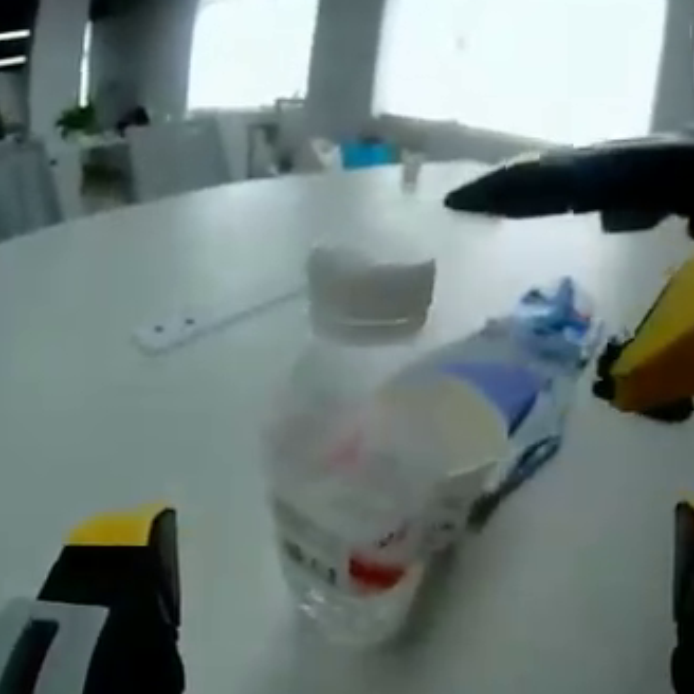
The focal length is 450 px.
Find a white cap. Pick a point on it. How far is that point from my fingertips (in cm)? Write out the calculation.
Where the fingertips would meet: pixel (404, 494), depth ≈ 12.4 cm
White cap: pixel (358, 288), depth ≈ 10.5 cm
Forward = object depth - fingertip depth = 10.5 - 12.4 = -1.9 cm
Right of the fingertips ≈ -1.0 cm
Down from the fingertips ≈ -5.8 cm
Distance = √(forward² + right² + down²) = √((-1.9)² + (-1.0)² + (-5.8)²) = 6.2 cm
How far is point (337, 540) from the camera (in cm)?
12.5
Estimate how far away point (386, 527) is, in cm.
12.2
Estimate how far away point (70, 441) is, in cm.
24.4
